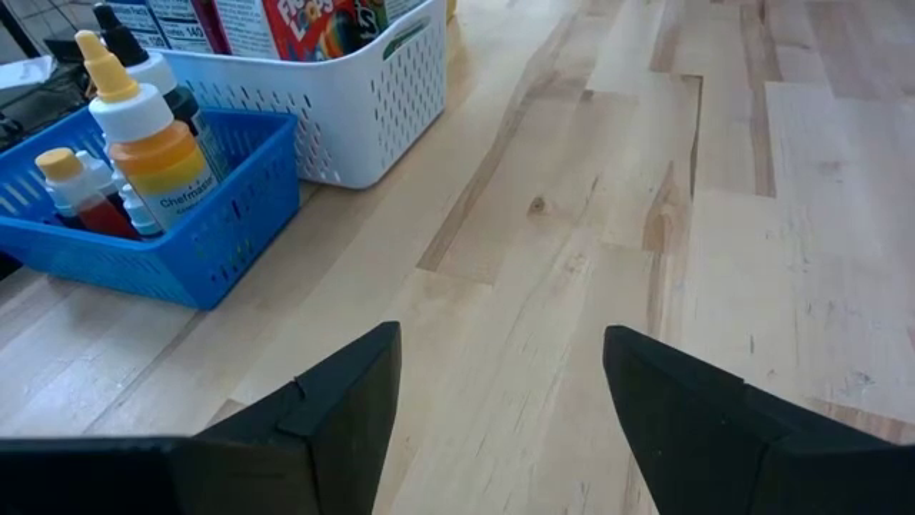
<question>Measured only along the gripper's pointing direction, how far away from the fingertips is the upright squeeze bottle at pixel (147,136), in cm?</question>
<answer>10.8 cm forward.</answer>
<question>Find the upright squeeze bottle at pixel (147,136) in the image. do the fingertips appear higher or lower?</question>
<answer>In the image, the fingertips appear lower than the upright squeeze bottle at pixel (147,136).</answer>
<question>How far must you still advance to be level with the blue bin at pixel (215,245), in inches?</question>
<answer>Estimated 4.4 in.</answer>
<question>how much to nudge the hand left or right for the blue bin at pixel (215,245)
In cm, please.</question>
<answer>From here, 12.7 cm left.</answer>
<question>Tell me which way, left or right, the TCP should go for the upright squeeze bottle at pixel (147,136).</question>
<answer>Left.</answer>
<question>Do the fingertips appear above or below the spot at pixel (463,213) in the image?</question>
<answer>The fingertips appear below the spot at pixel (463,213) in the image.</answer>
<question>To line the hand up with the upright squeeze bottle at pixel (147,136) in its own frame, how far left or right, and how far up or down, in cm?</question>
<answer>Shift 14.6 cm left and 3.9 cm up.</answer>
